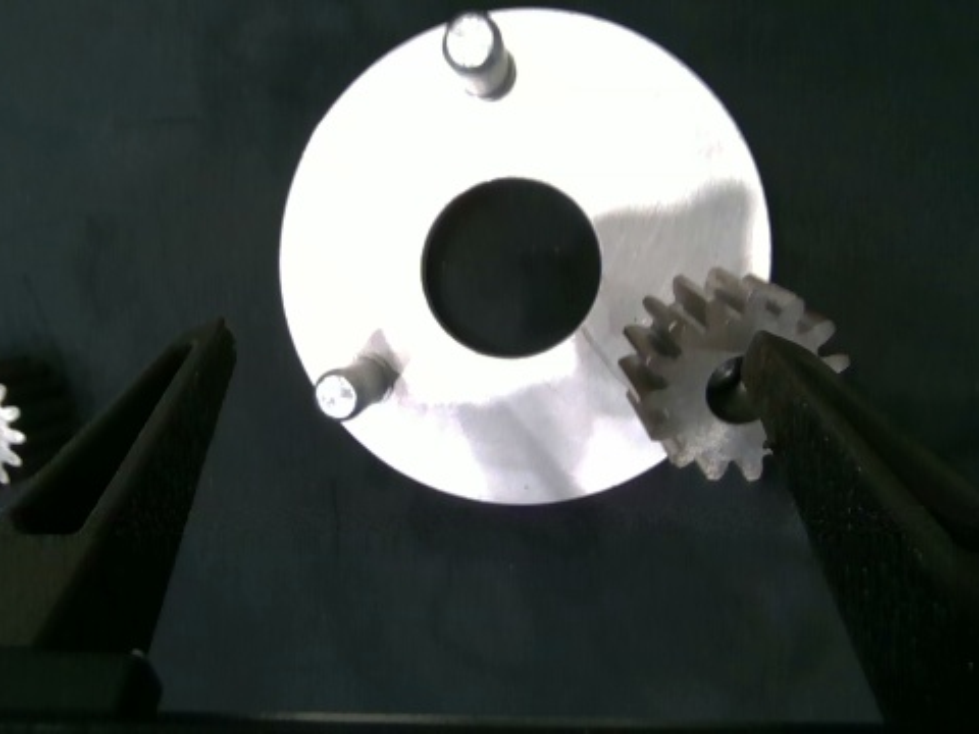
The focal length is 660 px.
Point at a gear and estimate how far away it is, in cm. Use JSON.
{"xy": [686, 365], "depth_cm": 13.2}
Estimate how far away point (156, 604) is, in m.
0.090
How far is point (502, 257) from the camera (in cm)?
18.9
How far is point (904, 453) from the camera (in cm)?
9.0
